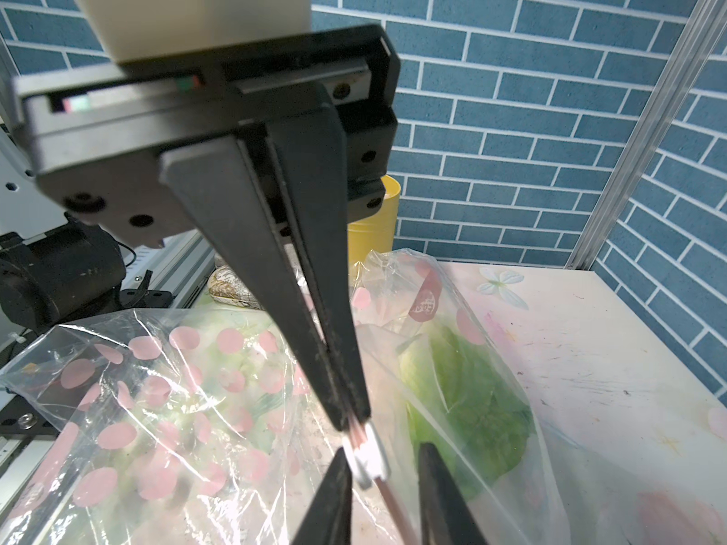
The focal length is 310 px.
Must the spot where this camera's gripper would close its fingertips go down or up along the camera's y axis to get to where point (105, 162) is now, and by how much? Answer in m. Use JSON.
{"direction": "up", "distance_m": 0.076}

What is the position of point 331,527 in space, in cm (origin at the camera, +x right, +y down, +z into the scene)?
(-0.6, 4.9, 6.2)

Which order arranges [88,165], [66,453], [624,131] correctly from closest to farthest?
[88,165] < [66,453] < [624,131]

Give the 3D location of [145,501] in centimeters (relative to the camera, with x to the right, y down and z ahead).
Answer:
(-18.2, 17.9, 26.0)

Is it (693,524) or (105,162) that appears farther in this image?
(693,524)

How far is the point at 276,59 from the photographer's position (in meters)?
0.085

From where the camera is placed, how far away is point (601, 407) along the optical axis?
0.360m

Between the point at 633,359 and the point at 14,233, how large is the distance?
71.4 centimetres

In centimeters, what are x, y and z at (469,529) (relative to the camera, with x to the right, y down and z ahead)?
(2.2, 4.9, 6.0)

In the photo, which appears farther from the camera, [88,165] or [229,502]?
[229,502]

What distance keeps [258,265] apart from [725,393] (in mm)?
600

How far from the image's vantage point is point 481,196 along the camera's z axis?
58.0cm

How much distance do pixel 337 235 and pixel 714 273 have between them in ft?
1.909

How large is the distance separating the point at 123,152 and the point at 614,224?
0.733 meters

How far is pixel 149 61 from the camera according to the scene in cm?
8.0

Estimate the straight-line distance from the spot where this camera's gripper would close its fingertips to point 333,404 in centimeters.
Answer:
2.1

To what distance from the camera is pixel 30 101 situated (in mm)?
75

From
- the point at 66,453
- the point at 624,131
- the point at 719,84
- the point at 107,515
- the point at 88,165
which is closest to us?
the point at 88,165

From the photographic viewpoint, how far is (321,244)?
8.3cm

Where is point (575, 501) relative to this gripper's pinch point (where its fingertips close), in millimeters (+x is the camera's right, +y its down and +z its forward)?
(198, 151, 182)

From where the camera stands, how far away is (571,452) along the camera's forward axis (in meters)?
0.314

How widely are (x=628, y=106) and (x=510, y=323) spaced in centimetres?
38.8

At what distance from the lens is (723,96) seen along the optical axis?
404mm

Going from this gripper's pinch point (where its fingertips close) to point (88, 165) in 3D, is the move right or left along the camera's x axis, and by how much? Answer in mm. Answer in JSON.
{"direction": "left", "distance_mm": 65}

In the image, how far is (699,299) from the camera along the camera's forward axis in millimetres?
411

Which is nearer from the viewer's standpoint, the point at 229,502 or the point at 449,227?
the point at 229,502

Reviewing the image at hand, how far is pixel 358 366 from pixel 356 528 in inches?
9.03
